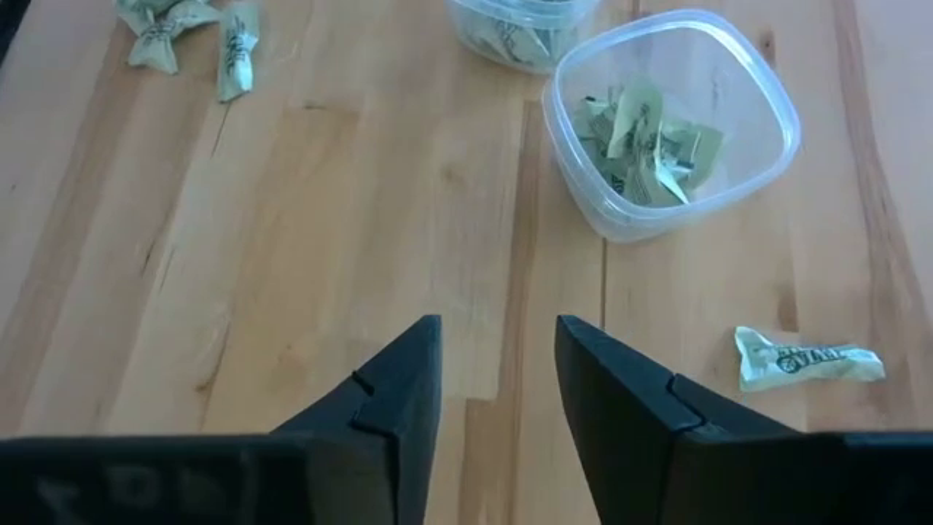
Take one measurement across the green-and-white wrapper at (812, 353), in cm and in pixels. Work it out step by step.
Real span: about 5.0 cm
Opposite edges: (741, 359), (863, 349)
Span in pixels = sqrt((863 - 741)^2 + (359 - 349)^2) = 122 px
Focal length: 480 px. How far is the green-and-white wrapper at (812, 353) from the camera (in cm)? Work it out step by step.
Distance from the camera = focal length * real span / span in pixels = 480 * 5.0 / 122 = 19.7 cm
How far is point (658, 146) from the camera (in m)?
0.181
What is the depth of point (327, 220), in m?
0.241
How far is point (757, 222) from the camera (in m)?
0.226
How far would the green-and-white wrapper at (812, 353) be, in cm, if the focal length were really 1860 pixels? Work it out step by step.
Distance from the camera = focal length * real span / span in pixels = 1860 * 5.0 / 122 = 76.2 cm
